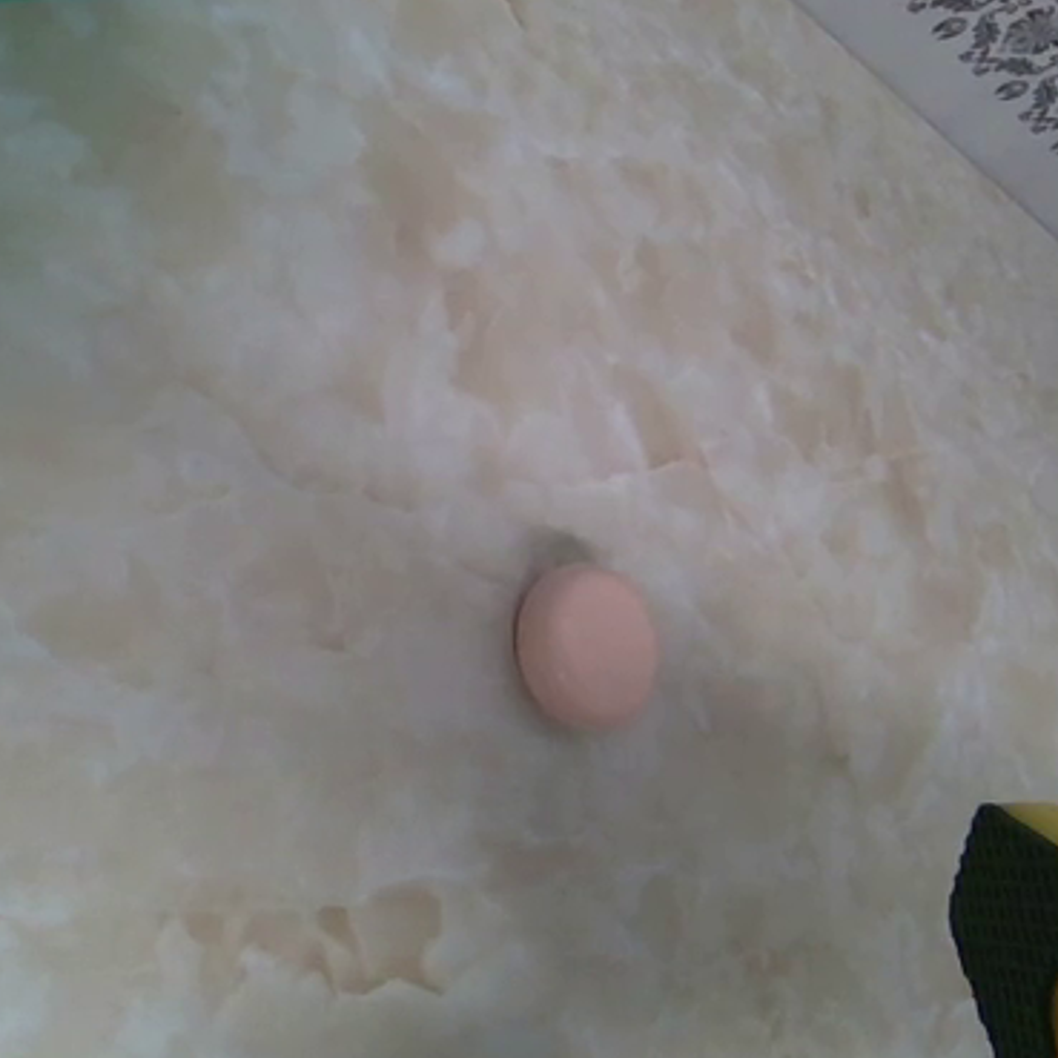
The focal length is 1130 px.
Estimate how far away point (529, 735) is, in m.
0.336
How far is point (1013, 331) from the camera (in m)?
0.601
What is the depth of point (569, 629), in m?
0.327
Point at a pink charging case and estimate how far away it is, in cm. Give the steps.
Location: (586, 646)
Endpoints: (572, 563), (600, 730)
Apparent size = sqrt((600 - 572)^2 + (730 - 563)^2) = 169 px
Real size: about 4.9 cm
Depth = focal length * real size / apparent size = 1130 * 4.9 / 169 = 32.8 cm
